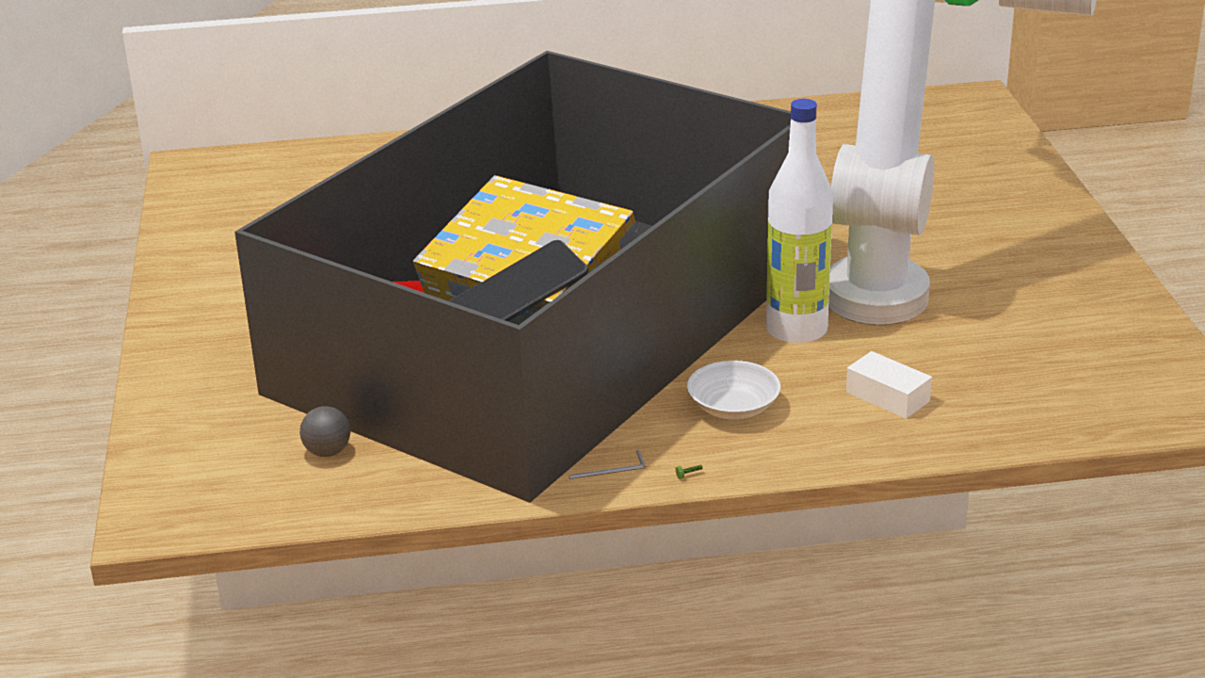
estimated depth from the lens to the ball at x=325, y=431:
2.09 m.
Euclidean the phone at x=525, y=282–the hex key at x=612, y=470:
0.23 m.
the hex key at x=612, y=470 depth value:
2.08 m.
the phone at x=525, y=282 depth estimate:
2.09 m.
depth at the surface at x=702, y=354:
2.28 m.
